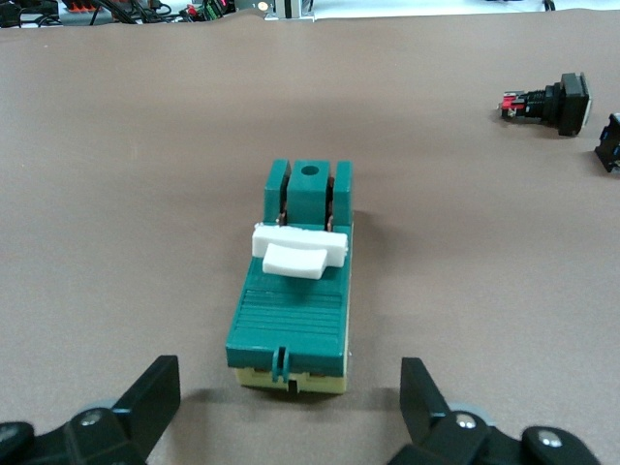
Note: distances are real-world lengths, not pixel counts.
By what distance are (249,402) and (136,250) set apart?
4.64 inches

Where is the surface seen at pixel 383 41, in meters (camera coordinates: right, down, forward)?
(0.096, -0.267, 0.508)

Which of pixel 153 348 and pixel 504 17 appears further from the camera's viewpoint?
pixel 504 17

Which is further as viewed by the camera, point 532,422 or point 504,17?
point 504,17

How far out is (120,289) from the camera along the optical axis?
0.638 ft

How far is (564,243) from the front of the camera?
0.208 m

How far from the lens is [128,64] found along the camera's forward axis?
47.5cm

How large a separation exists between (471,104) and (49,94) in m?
0.441

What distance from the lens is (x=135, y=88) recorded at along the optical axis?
1.346 ft

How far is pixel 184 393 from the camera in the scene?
0.495 ft

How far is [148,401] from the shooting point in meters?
0.123

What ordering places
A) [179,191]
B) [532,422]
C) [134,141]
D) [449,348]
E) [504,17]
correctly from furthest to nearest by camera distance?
[504,17] > [134,141] > [179,191] > [449,348] > [532,422]

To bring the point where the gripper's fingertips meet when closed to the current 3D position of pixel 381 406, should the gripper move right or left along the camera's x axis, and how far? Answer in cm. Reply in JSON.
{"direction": "right", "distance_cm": 3.7}

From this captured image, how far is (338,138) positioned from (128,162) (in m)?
0.168

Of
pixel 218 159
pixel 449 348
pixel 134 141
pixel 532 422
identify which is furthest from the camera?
pixel 134 141

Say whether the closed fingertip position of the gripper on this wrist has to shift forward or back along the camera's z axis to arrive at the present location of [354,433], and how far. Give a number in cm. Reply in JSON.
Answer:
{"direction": "back", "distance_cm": 2.7}

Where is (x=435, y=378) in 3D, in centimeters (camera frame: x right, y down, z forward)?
(5.0, 5.8, 15.2)

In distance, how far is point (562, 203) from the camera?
23.5cm

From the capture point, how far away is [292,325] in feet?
0.459

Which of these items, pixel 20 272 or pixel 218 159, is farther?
pixel 218 159

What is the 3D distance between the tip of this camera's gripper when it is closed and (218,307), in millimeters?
49

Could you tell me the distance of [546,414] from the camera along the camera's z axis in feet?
0.458

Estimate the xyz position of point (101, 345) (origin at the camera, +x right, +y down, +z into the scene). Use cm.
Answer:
(-9.6, 4.9, 16.9)

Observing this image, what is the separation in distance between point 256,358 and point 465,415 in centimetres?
7.1

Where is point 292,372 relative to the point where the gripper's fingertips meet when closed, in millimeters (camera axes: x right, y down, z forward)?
(3, -13, -27)

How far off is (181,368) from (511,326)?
0.147m

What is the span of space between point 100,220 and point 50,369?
0.105m
